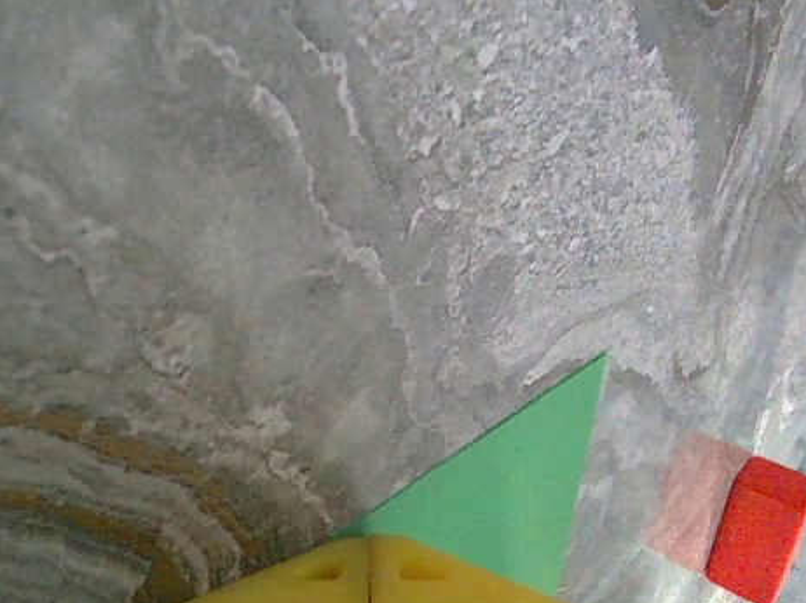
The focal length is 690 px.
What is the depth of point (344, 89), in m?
0.07
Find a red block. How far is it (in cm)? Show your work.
Pixel: (771, 501)
Opposite edges: (736, 593), (784, 468)
Apparent size = sqrt((784 - 736)**2 + (593 - 468)**2) = 134 px
Real size ~ 6.4 cm
Depth = focal length * real size / apparent size = 690 * 6.4 / 134 = 33.0 cm
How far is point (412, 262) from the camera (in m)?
0.08
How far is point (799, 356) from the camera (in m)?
0.34
